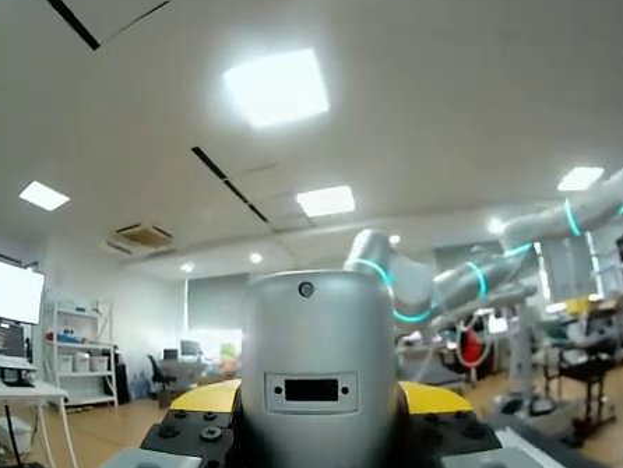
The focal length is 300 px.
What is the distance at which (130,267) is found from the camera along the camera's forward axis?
4.816 meters

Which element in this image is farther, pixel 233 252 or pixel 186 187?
pixel 233 252

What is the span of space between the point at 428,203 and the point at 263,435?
4.019 metres

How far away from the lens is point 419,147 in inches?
103.43

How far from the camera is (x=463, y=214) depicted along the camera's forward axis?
3984mm

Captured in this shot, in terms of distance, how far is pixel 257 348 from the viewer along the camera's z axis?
0.082 meters

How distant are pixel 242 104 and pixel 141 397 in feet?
16.932

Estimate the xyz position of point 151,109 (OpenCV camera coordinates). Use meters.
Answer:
(-1.203, -0.952, 1.854)

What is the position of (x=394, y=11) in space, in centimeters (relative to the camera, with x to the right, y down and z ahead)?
(46.1, -132.9, 133.6)

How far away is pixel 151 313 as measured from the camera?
16.781ft

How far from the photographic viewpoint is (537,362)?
291.4 centimetres

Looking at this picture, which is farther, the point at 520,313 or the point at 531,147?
the point at 531,147

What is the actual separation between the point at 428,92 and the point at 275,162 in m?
1.506

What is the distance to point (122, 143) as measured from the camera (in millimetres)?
2100

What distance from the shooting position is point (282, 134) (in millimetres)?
2383

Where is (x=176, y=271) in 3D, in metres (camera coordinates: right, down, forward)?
(-2.597, 0.684, 5.250)

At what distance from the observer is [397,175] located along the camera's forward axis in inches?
121.69

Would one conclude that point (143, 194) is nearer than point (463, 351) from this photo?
Yes

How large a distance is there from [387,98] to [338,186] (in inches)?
52.40

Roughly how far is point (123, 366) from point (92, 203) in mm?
2802

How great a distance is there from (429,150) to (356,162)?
738 millimetres

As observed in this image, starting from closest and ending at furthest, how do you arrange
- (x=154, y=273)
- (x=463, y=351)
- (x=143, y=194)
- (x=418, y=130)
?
(x=418, y=130), (x=143, y=194), (x=463, y=351), (x=154, y=273)

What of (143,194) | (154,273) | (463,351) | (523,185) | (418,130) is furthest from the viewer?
(154,273)
